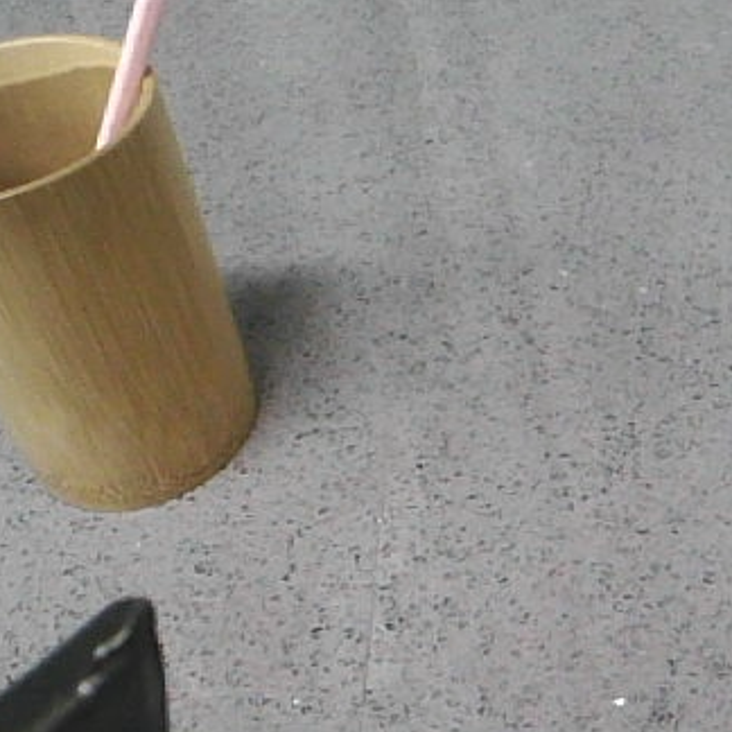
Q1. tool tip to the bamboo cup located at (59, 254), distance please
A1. 21.0 cm

